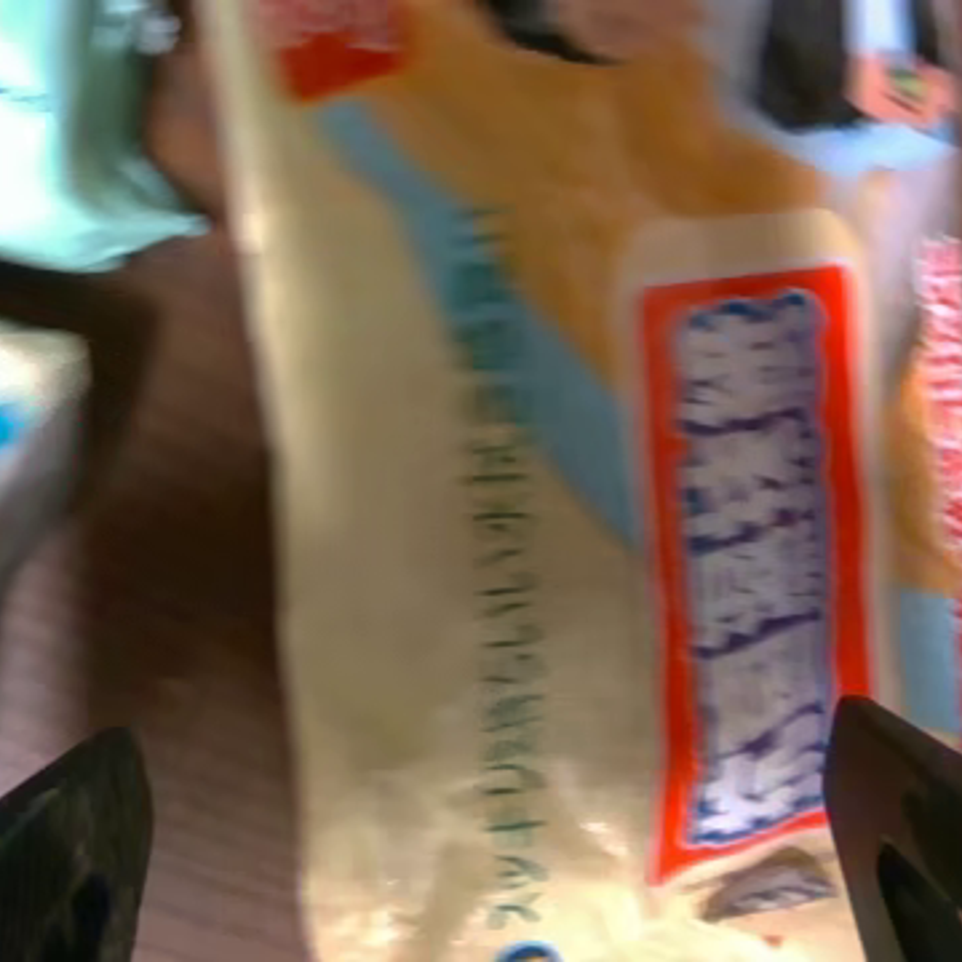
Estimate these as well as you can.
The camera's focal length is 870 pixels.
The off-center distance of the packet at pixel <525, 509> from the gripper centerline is 0.007 metres right.
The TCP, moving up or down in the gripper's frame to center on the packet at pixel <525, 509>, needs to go 0.025 metres up.
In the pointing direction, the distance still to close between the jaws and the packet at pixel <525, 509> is 0.021 metres.
